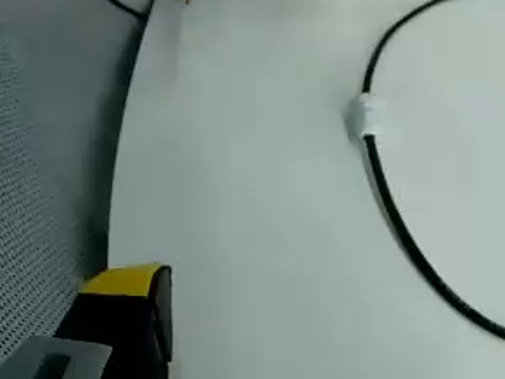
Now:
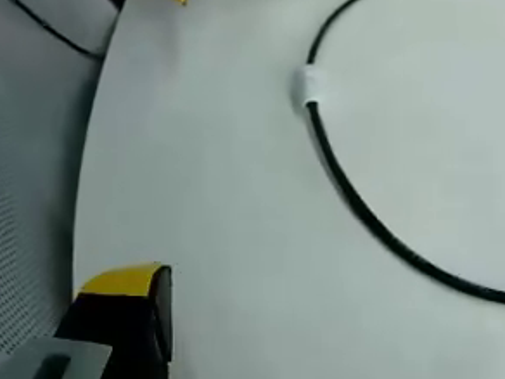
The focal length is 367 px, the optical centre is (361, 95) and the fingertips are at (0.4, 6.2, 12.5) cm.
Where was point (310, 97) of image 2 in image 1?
[368, 129]
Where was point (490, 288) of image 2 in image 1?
out of view
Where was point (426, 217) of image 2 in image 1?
[466, 258]
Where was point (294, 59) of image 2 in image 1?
[348, 79]
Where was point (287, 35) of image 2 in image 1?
[339, 51]
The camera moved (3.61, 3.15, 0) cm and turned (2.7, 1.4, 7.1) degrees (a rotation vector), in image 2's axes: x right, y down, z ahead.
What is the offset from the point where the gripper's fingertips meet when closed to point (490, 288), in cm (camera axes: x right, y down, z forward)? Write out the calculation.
In image 1: out of view, so can't triangulate
Estimated depth ~ 15.9 cm
Right of the camera ~ 6.5 cm
Down from the camera ~ 9.7 cm
From the fingertips = (right, down, depth) - fingertips = (6.5, 9.7, 15.9) - (0.4, 6.2, 12.5) = (6.1, 3.5, 3.4) cm
Between the fingers? no
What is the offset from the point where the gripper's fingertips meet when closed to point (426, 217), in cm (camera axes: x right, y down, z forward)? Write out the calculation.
In image 1: (466, 258)
Lens distortion: too large to triangulate
Estimated depth ~ 19.2 cm
Right of the camera ~ 3.6 cm
Down from the camera ~ 6.7 cm
From the fingertips = (right, down, depth) - fingertips = (3.6, 6.7, 19.2) - (0.4, 6.2, 12.5) = (3.2, 0.5, 6.7) cm
Between the fingers? no
